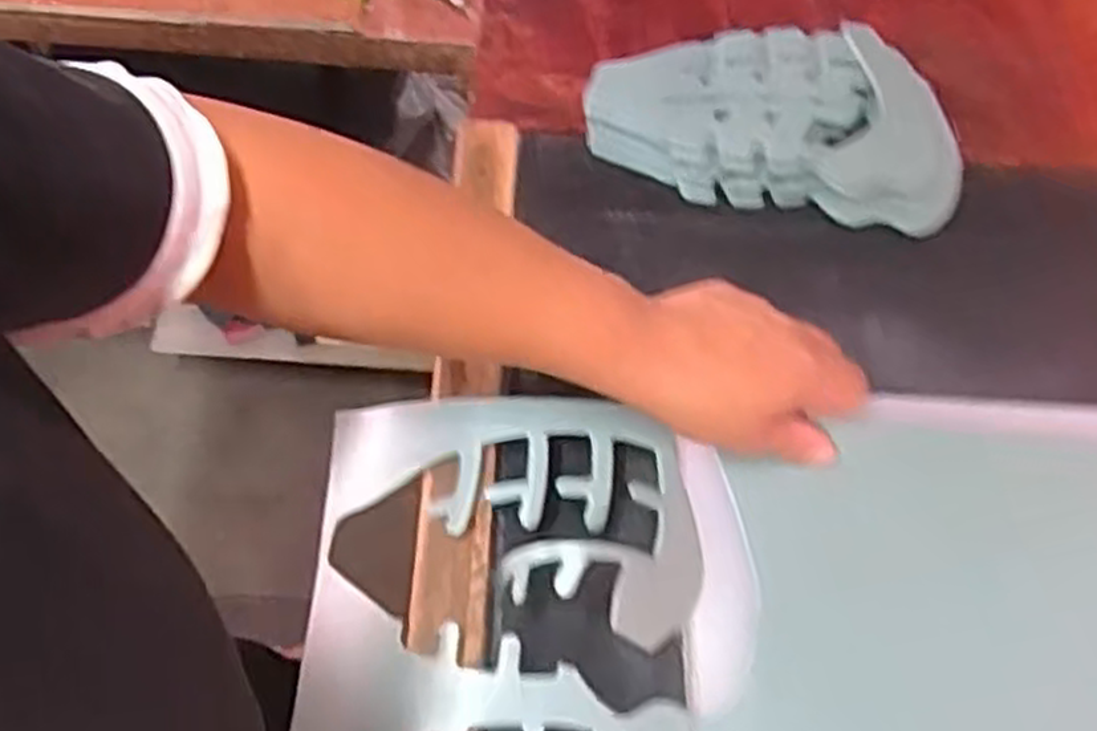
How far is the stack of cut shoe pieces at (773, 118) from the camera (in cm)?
57.7
